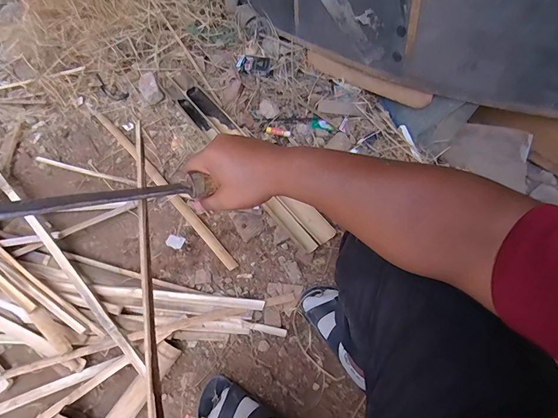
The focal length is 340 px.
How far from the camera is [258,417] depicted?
0.660 m

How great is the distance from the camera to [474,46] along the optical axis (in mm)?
710

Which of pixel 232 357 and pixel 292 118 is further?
pixel 292 118

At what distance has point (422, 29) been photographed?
0.759 meters

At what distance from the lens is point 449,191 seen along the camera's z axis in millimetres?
299

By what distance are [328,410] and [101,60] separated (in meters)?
1.278

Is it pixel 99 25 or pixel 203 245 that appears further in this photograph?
pixel 99 25

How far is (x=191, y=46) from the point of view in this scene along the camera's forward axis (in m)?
1.208

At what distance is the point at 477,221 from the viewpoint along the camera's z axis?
0.952ft

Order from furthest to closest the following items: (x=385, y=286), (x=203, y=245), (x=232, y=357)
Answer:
(x=203, y=245), (x=232, y=357), (x=385, y=286)

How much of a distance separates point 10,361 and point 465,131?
122.2 cm

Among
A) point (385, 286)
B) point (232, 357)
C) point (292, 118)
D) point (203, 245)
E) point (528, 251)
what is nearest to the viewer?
point (528, 251)

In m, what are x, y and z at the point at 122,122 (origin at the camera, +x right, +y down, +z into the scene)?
(-0.510, -0.283, 1.148)

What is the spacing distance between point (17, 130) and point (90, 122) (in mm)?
233

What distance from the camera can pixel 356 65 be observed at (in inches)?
38.08

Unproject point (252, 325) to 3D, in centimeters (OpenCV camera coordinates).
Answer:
(-5.8, 25.7, 76.1)

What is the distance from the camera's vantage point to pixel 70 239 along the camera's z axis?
0.947m

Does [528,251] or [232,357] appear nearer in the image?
[528,251]

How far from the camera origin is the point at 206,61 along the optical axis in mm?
1176

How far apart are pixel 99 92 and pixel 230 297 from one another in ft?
2.866

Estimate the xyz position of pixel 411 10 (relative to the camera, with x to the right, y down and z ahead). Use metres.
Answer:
(0.298, -0.443, 0.753)

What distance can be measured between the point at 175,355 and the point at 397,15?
91.7 cm

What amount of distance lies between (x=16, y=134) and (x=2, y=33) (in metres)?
0.473
